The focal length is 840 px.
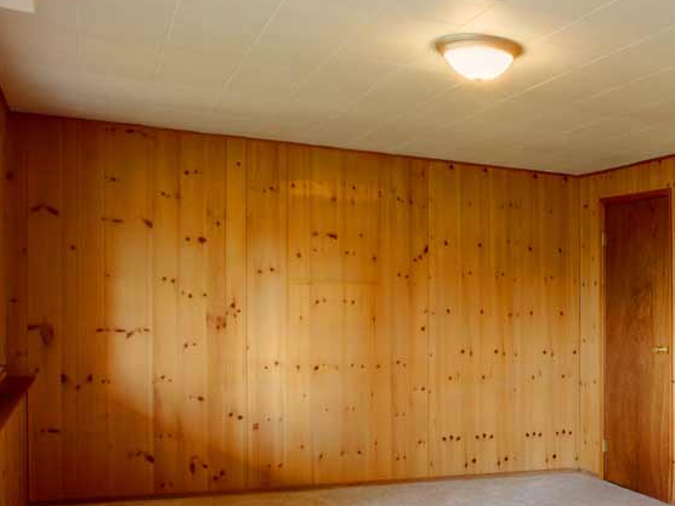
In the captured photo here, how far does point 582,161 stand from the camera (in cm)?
567

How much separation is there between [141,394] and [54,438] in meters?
0.52

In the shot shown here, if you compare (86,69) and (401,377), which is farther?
(401,377)

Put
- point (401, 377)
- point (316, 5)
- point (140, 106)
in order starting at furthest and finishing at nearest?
1. point (401, 377)
2. point (140, 106)
3. point (316, 5)

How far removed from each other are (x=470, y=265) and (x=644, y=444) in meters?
1.78

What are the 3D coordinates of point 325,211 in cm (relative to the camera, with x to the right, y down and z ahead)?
(-3, -26, 578)

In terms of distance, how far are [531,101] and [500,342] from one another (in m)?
2.42

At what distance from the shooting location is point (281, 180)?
5.72 m

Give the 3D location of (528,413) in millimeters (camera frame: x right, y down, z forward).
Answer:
(1435, 1200, 6051)

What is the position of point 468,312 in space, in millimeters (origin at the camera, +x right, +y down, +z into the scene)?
(961, 432, 5996)

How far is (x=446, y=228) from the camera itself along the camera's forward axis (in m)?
5.99

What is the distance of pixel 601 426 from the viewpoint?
5894 millimetres

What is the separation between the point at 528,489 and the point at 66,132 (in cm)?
363

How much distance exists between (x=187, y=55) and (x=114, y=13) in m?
0.49

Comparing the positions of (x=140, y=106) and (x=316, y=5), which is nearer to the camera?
(x=316, y=5)

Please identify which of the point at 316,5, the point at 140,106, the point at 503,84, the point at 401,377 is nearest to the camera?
the point at 316,5

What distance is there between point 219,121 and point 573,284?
2806 millimetres

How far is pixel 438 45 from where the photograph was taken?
10.9 feet

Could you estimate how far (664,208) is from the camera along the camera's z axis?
5.29 m

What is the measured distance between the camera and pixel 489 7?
2.86m

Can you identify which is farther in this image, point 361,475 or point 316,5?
point 361,475

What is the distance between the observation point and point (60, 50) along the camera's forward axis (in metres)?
3.91

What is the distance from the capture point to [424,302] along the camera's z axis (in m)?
5.92
